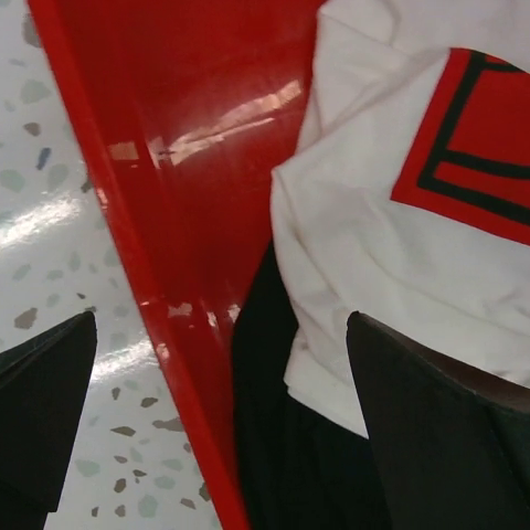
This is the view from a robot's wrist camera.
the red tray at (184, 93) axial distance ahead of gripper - 18 cm
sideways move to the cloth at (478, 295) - right by 14 cm
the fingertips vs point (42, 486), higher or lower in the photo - higher
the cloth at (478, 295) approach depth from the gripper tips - 6 cm
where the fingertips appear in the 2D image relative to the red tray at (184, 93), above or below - below
